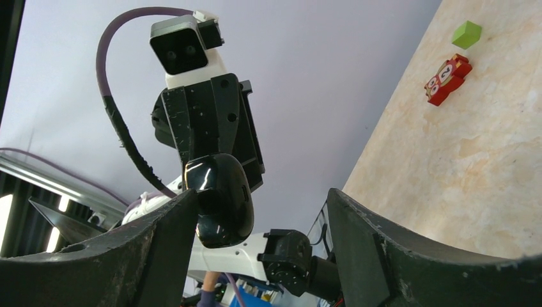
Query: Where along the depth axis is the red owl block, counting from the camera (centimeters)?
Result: About 39.5 cm
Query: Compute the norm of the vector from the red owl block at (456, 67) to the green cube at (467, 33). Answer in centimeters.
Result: About 5.7 cm
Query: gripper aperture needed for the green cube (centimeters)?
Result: About 3.3 cm
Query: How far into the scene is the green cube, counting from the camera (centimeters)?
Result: About 40.3 cm
